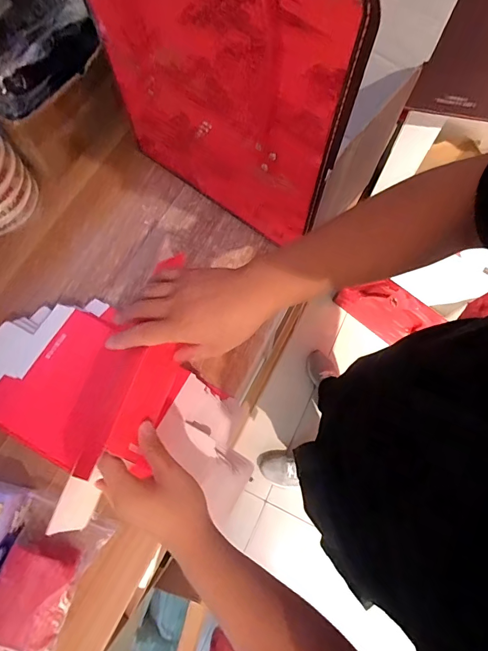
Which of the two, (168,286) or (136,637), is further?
(136,637)

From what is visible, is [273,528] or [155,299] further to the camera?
[273,528]

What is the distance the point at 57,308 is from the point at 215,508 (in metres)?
0.349

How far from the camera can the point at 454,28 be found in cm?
54.9

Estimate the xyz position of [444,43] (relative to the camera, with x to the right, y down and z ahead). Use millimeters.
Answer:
(306, -429, 570)

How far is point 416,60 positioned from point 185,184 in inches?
14.21

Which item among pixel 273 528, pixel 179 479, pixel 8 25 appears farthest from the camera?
pixel 273 528

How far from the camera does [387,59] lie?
0.465 metres

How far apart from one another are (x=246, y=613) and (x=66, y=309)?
1.389 ft

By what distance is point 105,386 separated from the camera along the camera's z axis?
490 millimetres

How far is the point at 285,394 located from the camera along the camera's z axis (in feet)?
4.427

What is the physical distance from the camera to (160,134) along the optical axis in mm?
557

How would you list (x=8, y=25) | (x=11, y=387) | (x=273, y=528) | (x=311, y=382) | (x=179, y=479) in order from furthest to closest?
(x=311, y=382) → (x=273, y=528) → (x=8, y=25) → (x=11, y=387) → (x=179, y=479)

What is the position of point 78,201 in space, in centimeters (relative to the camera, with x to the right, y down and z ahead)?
(-26.8, -20.0, 61.3)

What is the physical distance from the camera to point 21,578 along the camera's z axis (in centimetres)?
40.6

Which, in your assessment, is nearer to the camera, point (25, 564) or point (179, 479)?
point (179, 479)

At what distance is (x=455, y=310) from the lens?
4.330 feet

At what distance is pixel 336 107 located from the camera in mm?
329

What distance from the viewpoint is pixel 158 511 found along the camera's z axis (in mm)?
315

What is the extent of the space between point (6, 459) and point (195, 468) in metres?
0.258

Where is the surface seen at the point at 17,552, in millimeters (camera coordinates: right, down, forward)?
(-257, 258, 420)

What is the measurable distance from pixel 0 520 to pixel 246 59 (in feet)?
1.842

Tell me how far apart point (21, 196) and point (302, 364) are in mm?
1031
